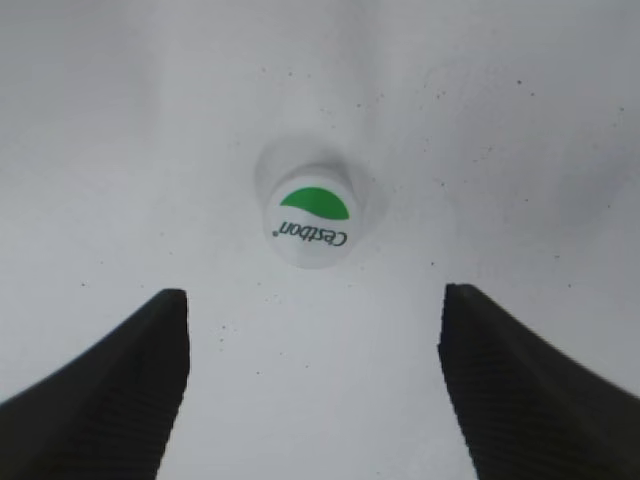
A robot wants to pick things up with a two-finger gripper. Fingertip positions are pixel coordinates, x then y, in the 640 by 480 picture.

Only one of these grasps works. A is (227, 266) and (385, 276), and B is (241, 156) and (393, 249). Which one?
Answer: B

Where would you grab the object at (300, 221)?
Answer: [[229, 207], [392, 221]]

